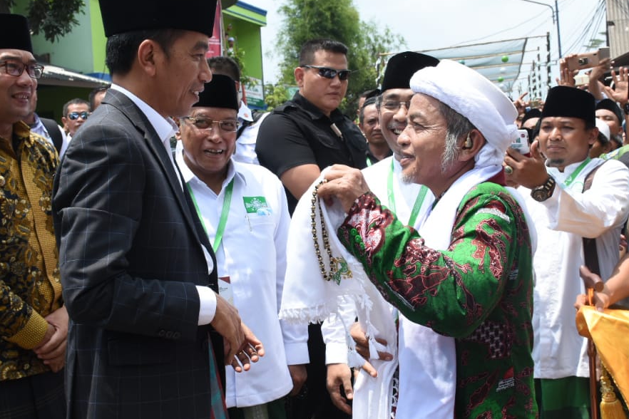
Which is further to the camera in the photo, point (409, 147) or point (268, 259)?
point (268, 259)

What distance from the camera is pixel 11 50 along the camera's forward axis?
289cm

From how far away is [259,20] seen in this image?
30225 mm

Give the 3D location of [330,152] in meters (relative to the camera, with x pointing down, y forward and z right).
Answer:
(-0.34, 4.26, 0.09)

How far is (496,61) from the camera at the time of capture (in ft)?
63.7

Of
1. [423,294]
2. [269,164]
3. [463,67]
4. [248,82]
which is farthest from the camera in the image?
[248,82]

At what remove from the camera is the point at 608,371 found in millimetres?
3248

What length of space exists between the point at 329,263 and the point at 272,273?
1294mm

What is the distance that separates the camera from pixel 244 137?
530 cm

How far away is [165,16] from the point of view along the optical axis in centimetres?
212

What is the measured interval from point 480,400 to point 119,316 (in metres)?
1.02

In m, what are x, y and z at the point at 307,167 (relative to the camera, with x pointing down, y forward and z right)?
(-0.24, 4.06, -0.04)

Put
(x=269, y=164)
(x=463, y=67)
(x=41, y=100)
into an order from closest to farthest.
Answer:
(x=463, y=67) < (x=269, y=164) < (x=41, y=100)

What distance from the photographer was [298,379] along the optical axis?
344cm

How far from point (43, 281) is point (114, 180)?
115 cm

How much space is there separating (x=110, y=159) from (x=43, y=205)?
116 centimetres

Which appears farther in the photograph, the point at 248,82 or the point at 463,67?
the point at 248,82

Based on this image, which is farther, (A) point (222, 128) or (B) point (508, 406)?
(A) point (222, 128)

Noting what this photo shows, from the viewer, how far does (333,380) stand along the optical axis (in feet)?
9.96

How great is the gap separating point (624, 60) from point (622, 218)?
10631 millimetres

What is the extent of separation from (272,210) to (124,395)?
5.12 ft

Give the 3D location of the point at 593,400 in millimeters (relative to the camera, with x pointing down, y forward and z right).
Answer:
(927, 3497, 1351)

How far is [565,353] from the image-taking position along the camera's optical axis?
374 cm
